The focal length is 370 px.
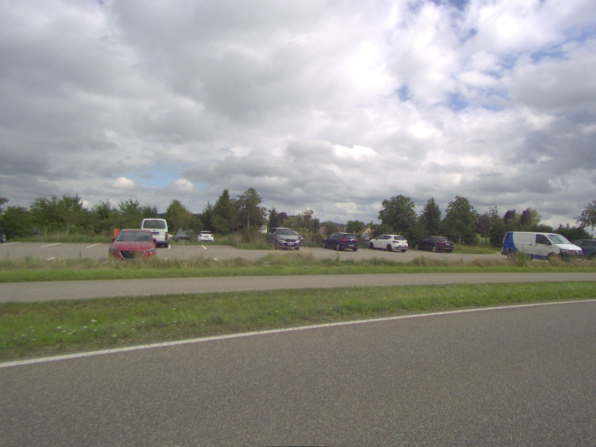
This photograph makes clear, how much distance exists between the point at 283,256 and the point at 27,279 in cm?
970

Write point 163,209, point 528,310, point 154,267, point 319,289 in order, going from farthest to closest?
1. point 163,209
2. point 154,267
3. point 319,289
4. point 528,310

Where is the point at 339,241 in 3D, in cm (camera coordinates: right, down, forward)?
(341, 137, 2969)

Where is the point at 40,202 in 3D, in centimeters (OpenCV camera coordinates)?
(-3765, -300, 5383)

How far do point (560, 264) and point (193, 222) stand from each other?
2565 cm

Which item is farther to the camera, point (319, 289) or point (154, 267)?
point (154, 267)

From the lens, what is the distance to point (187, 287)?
871 cm

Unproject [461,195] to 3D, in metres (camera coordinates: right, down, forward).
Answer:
(16.45, -2.77, 36.90)

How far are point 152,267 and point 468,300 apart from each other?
946cm

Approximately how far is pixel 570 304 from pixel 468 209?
32266mm

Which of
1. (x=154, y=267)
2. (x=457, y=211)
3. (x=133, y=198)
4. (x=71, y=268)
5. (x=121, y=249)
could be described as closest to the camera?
(x=71, y=268)

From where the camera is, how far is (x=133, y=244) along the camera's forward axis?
14597mm

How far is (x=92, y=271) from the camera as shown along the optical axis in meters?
10.2

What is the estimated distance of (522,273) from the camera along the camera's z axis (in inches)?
567

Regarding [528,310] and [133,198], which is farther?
[133,198]

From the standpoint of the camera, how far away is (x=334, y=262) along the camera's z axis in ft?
54.5

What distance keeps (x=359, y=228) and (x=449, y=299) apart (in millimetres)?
28862

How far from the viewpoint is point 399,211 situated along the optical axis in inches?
1479

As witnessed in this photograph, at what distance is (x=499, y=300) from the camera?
7.46m

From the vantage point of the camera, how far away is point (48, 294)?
737 centimetres

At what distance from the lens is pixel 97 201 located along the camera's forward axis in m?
72.3

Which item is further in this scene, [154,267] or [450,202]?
[450,202]

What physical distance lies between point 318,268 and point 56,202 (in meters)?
45.1
